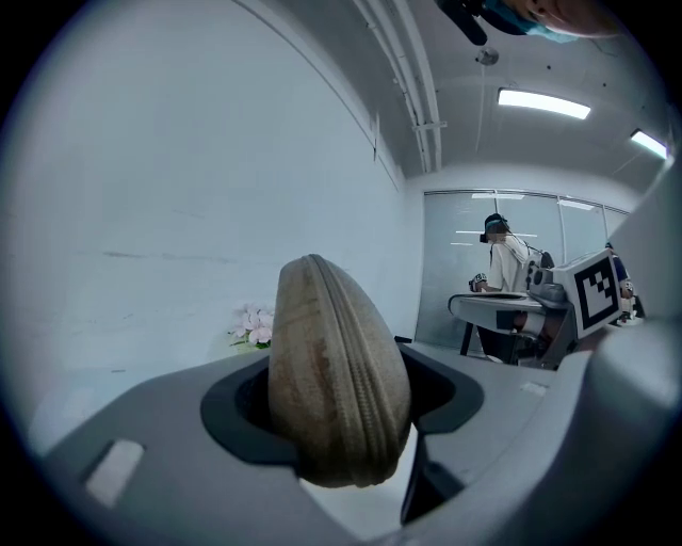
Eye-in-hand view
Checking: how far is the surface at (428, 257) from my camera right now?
~207.4 cm
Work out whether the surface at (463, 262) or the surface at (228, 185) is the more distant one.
the surface at (463, 262)
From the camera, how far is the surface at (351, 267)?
~95.1 cm
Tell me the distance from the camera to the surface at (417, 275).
~210.6 cm
